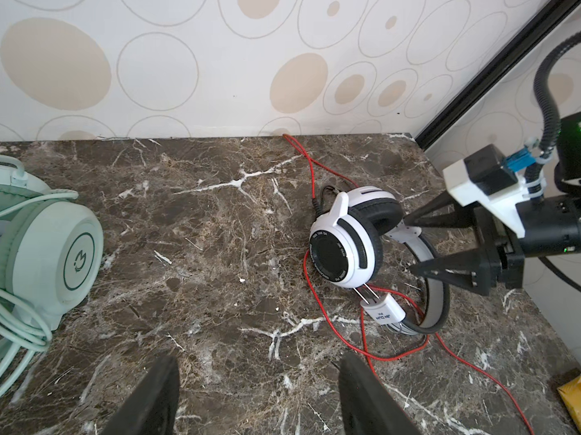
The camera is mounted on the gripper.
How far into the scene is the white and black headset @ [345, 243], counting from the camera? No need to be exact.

13 inches

